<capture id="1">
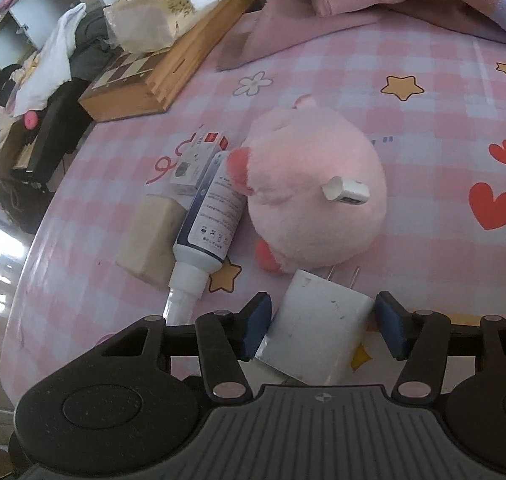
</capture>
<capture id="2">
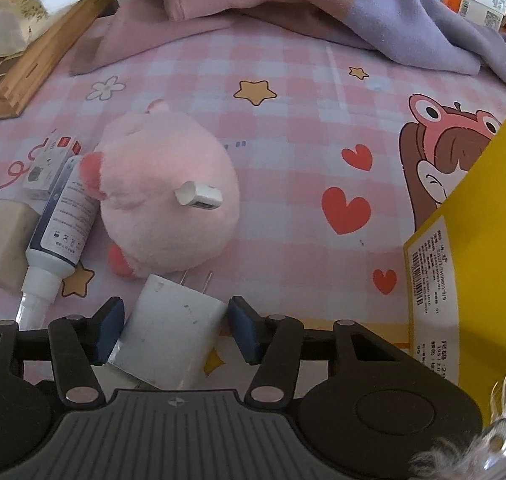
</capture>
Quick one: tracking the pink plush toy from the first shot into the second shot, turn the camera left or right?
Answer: left
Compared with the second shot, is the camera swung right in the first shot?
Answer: no
